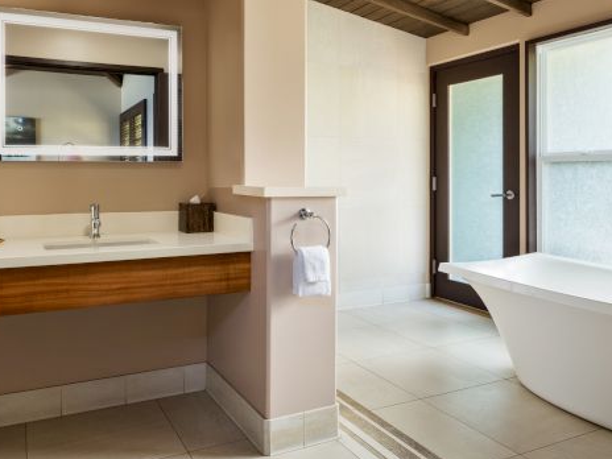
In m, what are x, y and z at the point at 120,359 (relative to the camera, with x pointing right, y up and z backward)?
(-0.90, -0.63, -2.78)

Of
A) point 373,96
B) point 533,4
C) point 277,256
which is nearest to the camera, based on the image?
point 277,256

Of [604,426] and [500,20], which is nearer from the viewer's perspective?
[604,426]

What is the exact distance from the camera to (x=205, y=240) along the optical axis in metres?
2.47

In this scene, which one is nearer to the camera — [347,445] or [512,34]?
[347,445]

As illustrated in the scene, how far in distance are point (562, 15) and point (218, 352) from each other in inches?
124

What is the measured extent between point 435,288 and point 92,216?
3324 millimetres

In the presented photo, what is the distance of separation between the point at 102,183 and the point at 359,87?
2580 mm

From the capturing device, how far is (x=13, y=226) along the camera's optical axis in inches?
101

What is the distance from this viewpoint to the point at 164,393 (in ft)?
9.44

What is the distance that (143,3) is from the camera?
278 cm

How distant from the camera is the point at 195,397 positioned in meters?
2.88

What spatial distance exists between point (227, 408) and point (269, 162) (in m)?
1.16

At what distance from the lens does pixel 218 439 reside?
2.44m

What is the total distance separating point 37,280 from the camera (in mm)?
2044

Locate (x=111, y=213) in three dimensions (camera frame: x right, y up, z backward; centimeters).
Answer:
(-94, 8, -278)

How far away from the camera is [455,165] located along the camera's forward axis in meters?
4.85

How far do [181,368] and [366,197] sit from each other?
7.86ft

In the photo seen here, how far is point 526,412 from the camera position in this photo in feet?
8.75

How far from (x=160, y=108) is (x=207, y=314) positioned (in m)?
1.06

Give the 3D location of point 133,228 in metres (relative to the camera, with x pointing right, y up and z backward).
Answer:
(-0.85, 0.00, -2.82)

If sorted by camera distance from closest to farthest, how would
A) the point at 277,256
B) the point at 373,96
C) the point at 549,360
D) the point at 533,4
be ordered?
the point at 277,256, the point at 549,360, the point at 533,4, the point at 373,96
